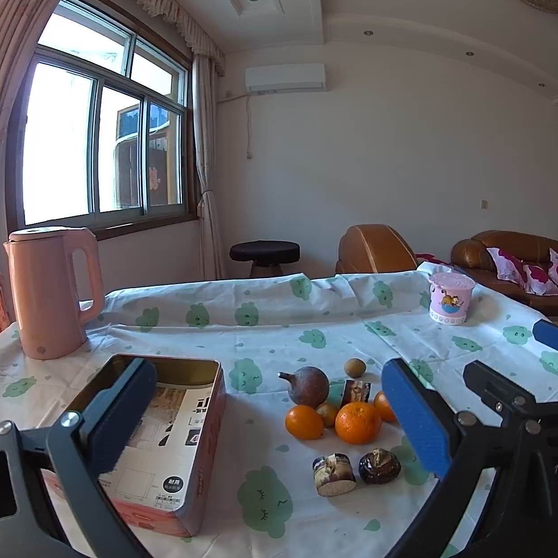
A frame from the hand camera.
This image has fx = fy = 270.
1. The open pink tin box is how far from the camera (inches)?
9.5
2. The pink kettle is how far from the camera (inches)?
13.7
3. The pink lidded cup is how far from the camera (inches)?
17.2
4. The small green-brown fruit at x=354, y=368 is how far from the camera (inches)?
13.1
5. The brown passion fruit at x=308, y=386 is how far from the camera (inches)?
10.6
